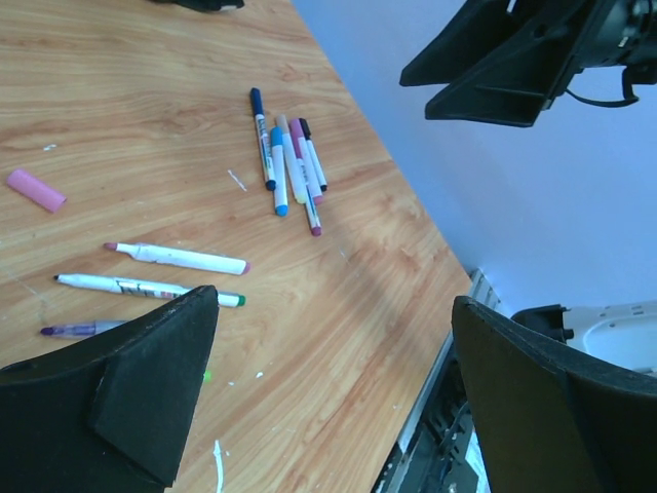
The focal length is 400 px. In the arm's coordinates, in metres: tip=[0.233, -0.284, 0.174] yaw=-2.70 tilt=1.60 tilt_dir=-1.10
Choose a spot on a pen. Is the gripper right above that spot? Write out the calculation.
Pen: at (113, 285)
Where the gripper would land: (148, 412)
Error right in the picture ≈ -0.050 m
Error up in the picture ≈ 0.063 m
Picture right, in the arm's axes = (cos(yaw), sin(yaw)) = (cos(-2.70), sin(-2.70)) = (-0.904, -0.427)
Picture up, in the arm's axes = (-sin(yaw), cos(yaw)) = (0.427, -0.904)
Move = error right × picture right + error up × picture up = -0.050 × (-0.904, -0.427) + 0.063 × (0.427, -0.904) = (0.072, -0.036) m
Goal = tip + move = (0.233, -0.284) + (0.072, -0.036) = (0.305, -0.320) m
Distance to move = √(0.072² + (-0.036)²) = 0.080 m
Lined up (within 0.02 m)? 0.080 ≥ 0.02, so no
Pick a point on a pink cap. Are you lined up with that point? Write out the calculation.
Pink cap: at (28, 185)
Where the gripper would land: (148, 412)
Error right in the picture ≈ -0.118 m
Error up in the picture ≈ 0.101 m
Picture right, in the arm's axes = (cos(yaw), sin(yaw)) = (cos(-2.70), sin(-2.70)) = (-0.904, -0.427)
Picture up, in the arm's axes = (-sin(yaw), cos(yaw)) = (0.427, -0.904)
Move = error right × picture right + error up × picture up = -0.118 × (-0.904, -0.427) + 0.101 × (0.427, -0.904) = (0.150, -0.041) m
Goal = tip + move = (0.233, -0.284) + (0.150, -0.041) = (0.383, -0.325) m
Distance to move = √(0.150² + (-0.041)²) = 0.156 m
Lined up (within 0.02 m)? 0.156 ≥ 0.02, so no
